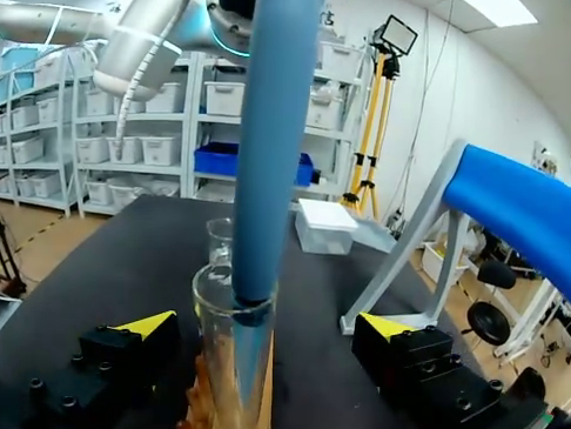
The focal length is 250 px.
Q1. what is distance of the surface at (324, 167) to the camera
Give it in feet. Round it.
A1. Approximately 7 ft.

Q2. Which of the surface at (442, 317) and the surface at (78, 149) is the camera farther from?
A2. The surface at (78, 149).

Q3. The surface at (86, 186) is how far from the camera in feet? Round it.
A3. Approximately 6 ft.

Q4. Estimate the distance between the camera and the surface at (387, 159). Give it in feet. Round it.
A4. Approximately 7 ft.

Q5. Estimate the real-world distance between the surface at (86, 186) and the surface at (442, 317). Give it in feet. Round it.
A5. Approximately 9 ft.

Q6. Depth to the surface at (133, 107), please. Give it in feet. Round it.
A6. Approximately 5 ft.

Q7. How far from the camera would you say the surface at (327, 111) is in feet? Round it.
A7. Approximately 5 ft.

